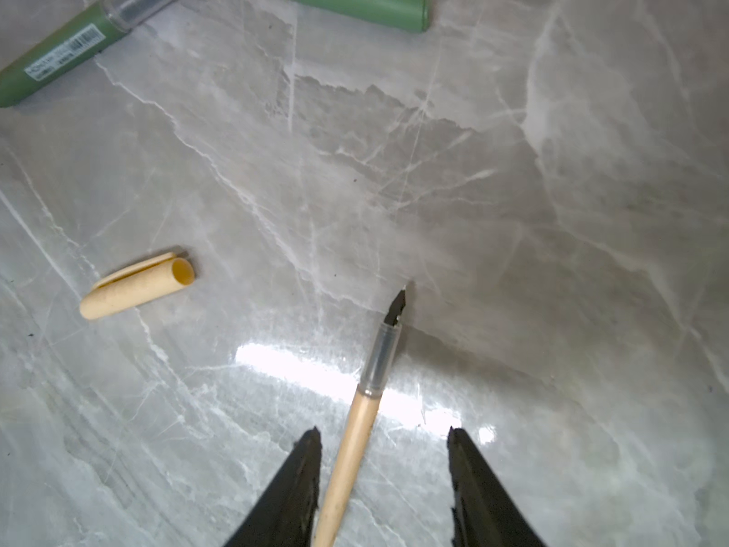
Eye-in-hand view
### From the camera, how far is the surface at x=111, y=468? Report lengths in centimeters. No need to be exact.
It's roughly 18 cm from the lens.

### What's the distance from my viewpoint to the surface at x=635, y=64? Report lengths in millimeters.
102 mm or so.

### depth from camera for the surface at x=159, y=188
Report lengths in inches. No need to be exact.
Somewhere near 6 in.

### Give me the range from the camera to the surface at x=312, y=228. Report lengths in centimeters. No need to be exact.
Close to 14 cm.

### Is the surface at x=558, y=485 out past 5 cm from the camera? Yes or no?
yes

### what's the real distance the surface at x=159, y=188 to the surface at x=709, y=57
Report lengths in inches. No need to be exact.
Looks like 9 in.

